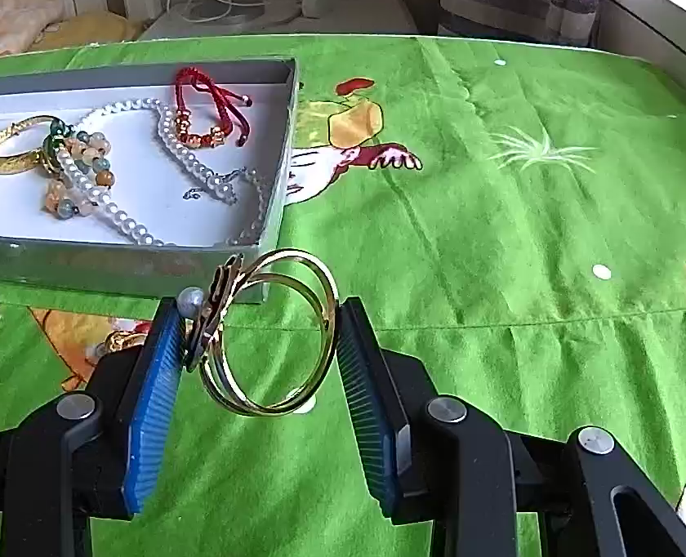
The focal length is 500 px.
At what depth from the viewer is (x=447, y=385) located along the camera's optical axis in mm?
171

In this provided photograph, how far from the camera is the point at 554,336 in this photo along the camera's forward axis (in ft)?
0.609

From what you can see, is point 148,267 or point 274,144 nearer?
point 148,267

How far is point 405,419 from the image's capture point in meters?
0.082

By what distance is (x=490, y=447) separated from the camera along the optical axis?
2.94 inches

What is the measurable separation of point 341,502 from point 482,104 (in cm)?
26.4

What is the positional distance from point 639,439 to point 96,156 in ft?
0.937

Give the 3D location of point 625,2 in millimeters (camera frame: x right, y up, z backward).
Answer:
(334, 282, -436)

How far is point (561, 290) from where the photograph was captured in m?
0.202

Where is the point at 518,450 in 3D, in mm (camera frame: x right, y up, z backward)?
(31, -31, -81)

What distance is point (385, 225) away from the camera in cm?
22.9

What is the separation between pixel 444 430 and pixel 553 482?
2.2 cm

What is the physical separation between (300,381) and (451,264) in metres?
0.083

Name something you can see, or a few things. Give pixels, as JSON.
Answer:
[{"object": "gold coil bangle", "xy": [276, 345]}]

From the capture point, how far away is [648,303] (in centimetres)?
19.5

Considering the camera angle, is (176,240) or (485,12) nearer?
(176,240)

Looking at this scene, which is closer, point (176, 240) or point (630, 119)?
point (176, 240)

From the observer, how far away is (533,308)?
0.641 feet
